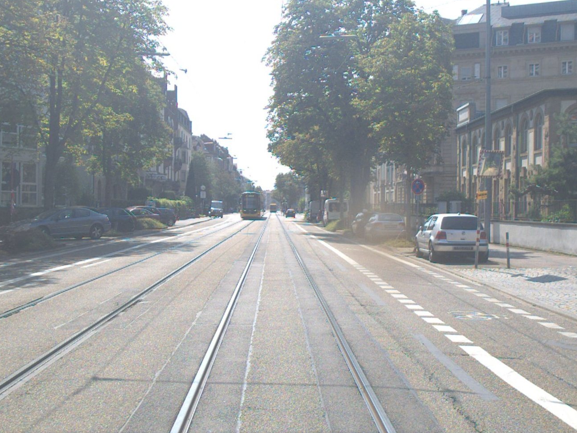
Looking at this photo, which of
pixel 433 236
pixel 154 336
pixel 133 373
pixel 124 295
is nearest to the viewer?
pixel 133 373

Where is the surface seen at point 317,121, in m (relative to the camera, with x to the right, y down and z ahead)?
(2.01, -6.32, 50.52)

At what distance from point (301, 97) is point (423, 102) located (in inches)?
718

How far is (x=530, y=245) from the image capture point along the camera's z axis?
89.2 feet

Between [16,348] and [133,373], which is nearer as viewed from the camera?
[133,373]

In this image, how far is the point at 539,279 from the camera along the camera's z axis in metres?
16.8

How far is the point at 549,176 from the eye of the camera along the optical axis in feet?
113

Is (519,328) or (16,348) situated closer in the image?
(16,348)

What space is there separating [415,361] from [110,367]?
3.01 metres

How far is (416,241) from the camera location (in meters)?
29.7

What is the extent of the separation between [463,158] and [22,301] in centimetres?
5257

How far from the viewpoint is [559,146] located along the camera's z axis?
3471 cm

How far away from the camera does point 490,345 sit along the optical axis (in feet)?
28.1

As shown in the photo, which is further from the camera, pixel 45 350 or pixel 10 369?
pixel 45 350

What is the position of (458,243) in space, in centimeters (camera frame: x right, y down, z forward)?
(505, 75, 2132)

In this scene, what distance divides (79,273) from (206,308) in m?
6.22

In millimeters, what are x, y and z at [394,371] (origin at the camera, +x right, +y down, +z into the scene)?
(1014, 1417, 6902)

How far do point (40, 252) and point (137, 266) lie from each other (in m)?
7.04

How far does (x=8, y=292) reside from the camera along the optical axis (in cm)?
1270

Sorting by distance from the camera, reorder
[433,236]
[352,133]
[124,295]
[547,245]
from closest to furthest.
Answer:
[124,295] → [433,236] → [547,245] → [352,133]

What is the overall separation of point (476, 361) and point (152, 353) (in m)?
3.37

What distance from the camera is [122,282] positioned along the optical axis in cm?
1418

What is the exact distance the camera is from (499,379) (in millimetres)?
6825
